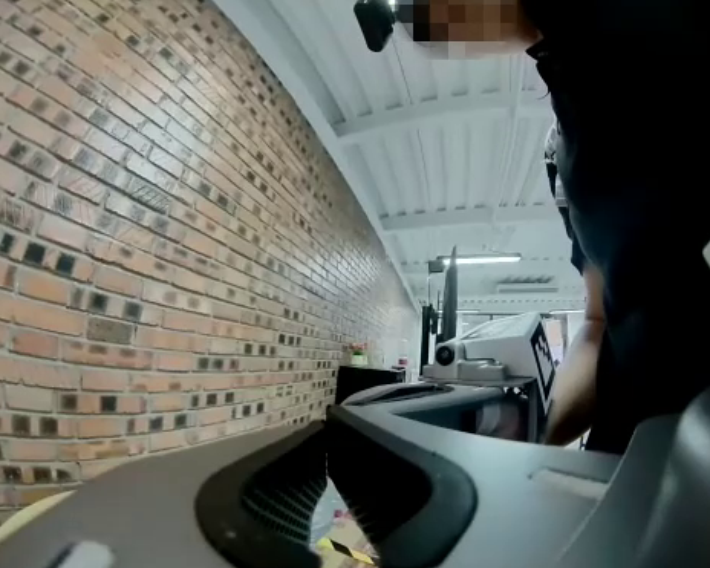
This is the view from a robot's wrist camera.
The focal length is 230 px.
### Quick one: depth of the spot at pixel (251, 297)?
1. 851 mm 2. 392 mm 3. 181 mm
1

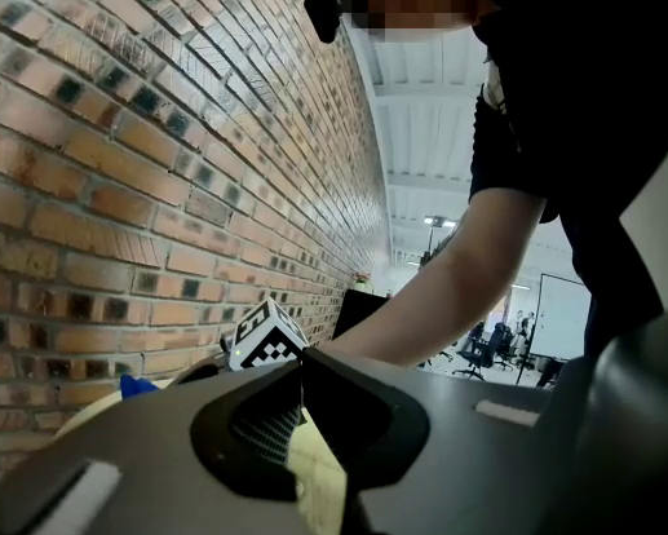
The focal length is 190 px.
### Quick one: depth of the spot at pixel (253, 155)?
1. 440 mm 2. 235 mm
1

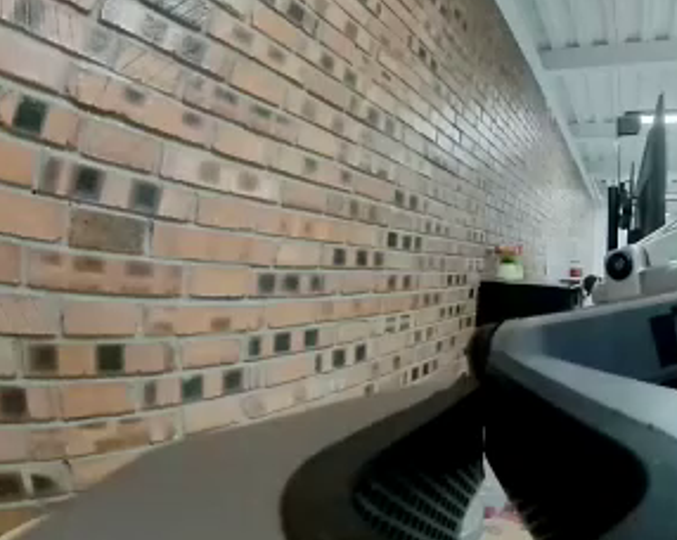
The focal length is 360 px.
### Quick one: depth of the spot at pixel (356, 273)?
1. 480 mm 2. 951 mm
2

